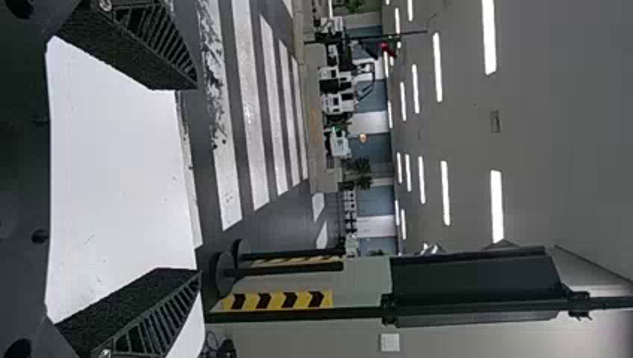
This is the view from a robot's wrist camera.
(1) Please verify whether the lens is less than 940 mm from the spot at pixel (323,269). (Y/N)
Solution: N
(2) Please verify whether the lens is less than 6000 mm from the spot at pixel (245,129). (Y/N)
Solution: Y
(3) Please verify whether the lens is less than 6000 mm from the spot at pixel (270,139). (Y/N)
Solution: Y
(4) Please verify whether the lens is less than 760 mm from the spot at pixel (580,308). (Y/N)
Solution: N
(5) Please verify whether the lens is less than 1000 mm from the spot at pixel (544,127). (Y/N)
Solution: N
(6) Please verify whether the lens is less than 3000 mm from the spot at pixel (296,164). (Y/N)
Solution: N
